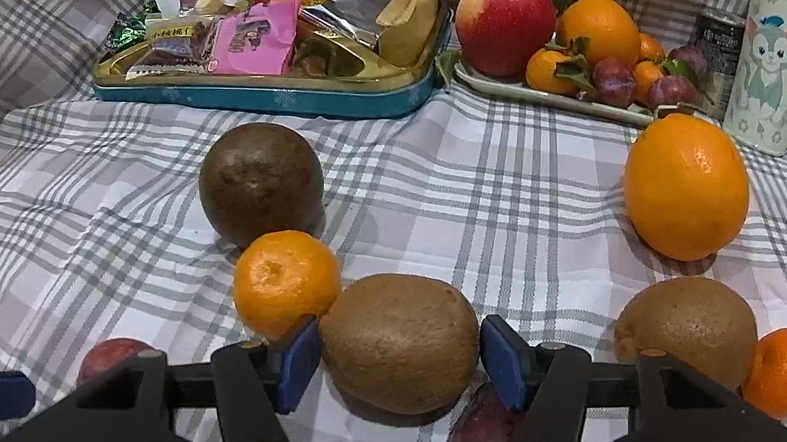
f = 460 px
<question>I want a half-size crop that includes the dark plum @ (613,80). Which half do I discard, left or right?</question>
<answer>left</answer>
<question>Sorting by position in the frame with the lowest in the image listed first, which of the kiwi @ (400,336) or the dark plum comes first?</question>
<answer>the kiwi</answer>
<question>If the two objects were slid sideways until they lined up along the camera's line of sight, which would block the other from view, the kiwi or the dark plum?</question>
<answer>the kiwi</answer>
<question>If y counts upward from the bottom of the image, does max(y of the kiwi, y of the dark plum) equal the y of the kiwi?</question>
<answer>no</answer>
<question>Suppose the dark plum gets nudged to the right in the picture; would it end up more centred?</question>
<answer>no</answer>
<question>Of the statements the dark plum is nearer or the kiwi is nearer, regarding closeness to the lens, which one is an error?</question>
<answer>the dark plum is nearer</answer>
